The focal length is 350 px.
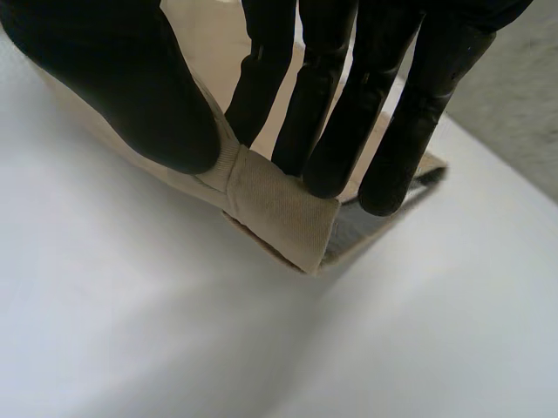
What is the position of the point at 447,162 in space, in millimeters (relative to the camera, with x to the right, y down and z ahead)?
(249, -64, 496)

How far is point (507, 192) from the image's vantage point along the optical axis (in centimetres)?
50.3

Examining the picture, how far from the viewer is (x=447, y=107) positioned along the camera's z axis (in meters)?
0.616

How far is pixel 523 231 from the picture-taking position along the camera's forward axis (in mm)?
442

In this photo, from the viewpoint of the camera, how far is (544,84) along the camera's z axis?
0.508 meters

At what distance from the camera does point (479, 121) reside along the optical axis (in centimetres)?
58.4

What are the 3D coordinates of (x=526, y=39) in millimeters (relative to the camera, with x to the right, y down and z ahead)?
(375, -250, 511)

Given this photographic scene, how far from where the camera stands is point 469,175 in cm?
50.1

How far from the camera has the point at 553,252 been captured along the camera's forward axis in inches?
16.97

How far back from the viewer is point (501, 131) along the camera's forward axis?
563 mm

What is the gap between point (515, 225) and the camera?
44.3cm

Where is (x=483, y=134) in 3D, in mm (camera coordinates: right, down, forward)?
(357, -123, 585)
